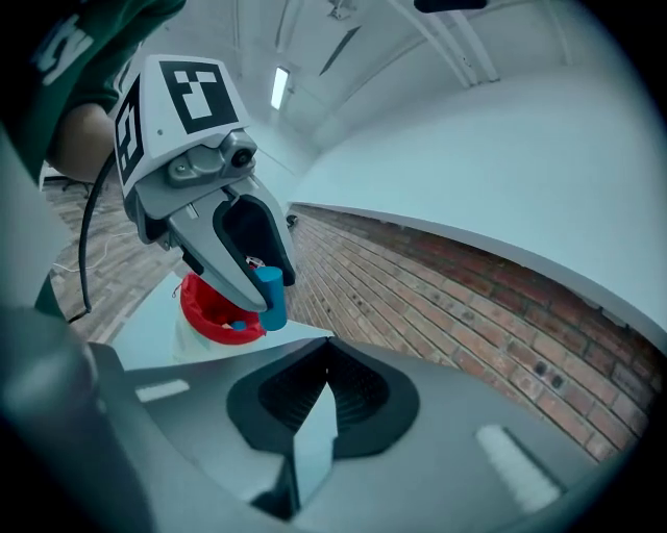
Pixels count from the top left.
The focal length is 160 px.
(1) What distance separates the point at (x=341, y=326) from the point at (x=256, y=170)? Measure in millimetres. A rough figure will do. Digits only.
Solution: 4100
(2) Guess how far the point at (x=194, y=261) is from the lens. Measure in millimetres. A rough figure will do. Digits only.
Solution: 92
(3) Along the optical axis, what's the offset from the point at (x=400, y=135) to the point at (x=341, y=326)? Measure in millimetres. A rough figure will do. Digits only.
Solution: -184
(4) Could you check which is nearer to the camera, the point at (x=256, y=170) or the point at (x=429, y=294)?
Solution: point at (x=429, y=294)
